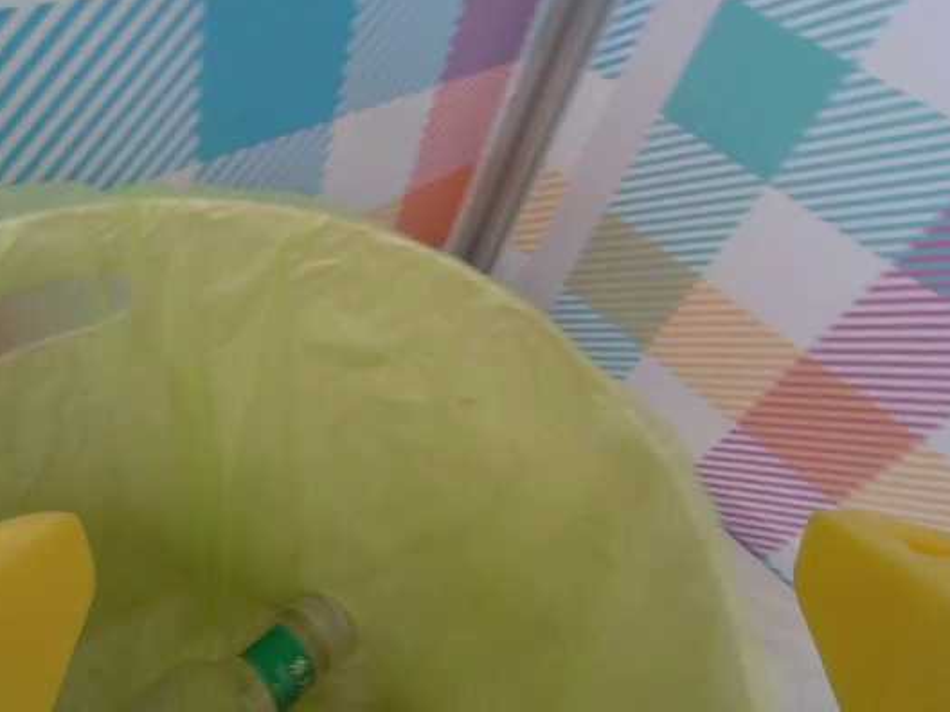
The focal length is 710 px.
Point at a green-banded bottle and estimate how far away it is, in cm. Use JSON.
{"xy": [283, 666], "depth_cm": 36.6}
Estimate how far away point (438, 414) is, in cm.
28.6
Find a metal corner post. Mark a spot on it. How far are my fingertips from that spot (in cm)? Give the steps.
Where the fingertips would meet: pixel (443, 549), depth ≈ 9.3 cm
Metal corner post: pixel (565, 47), depth ≈ 49.1 cm
Forward = object depth - fingertip depth = 49.1 - 9.3 = 39.8 cm
Right of the fingertips ≈ 8.8 cm
Down from the fingertips ≈ -19.9 cm
Total distance = √(forward² + right² + down²) = √(39.8² + 8.8² + (-19.9)²) = 45.4 cm
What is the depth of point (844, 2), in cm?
39.4
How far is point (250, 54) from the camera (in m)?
0.31
